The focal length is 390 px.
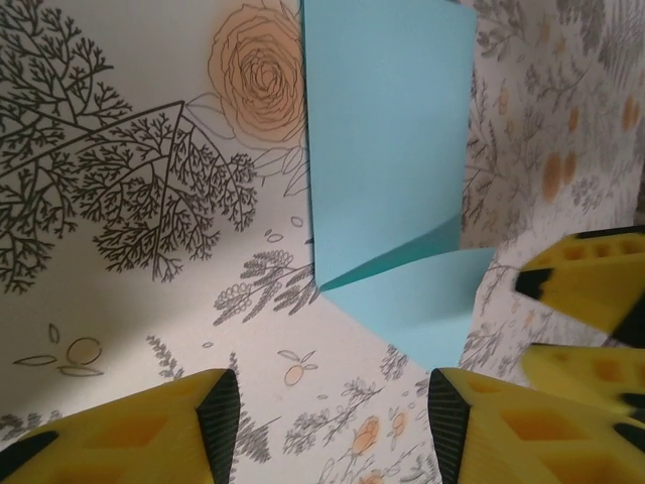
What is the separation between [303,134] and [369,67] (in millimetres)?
41

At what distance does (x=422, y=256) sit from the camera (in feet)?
0.630

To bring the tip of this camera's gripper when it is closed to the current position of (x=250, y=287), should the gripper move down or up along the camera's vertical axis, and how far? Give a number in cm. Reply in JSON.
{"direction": "up", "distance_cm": 2.0}

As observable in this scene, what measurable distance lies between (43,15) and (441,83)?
0.497 ft

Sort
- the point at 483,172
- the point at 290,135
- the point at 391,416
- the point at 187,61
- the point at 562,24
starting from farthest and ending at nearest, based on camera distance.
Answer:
the point at 562,24
the point at 483,172
the point at 391,416
the point at 290,135
the point at 187,61

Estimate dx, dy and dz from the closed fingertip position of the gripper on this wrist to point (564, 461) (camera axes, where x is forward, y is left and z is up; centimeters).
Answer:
(-3.6, -3.3, 0.2)

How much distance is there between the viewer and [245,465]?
0.138 metres

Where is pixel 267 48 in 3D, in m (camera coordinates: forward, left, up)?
(0.117, 0.017, 0.058)

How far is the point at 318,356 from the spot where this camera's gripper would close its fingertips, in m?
0.063

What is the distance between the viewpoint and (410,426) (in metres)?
0.215

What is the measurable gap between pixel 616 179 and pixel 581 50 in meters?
0.209

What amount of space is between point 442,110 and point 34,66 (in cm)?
15.6

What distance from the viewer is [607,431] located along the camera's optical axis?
6.2 centimetres

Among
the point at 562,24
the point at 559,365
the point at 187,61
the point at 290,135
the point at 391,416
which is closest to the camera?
the point at 187,61

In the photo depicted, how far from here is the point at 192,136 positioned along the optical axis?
0.348 feet

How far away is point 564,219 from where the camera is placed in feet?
1.101

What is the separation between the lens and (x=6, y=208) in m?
0.082

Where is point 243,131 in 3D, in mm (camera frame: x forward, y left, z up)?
(116, 24, 33)

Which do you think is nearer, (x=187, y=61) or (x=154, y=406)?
(x=154, y=406)

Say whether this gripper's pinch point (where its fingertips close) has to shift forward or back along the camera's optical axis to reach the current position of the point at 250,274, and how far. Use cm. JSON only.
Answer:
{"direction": "forward", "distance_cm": 3.3}

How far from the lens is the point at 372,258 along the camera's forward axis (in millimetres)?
166

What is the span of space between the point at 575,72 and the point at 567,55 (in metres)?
0.024

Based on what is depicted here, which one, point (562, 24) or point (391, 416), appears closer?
point (391, 416)

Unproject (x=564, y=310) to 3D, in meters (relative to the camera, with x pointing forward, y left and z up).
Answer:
(0.204, -0.125, -0.035)

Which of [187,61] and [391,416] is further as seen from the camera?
[391,416]

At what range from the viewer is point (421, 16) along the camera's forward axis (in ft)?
0.531

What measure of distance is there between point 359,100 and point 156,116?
0.075 meters
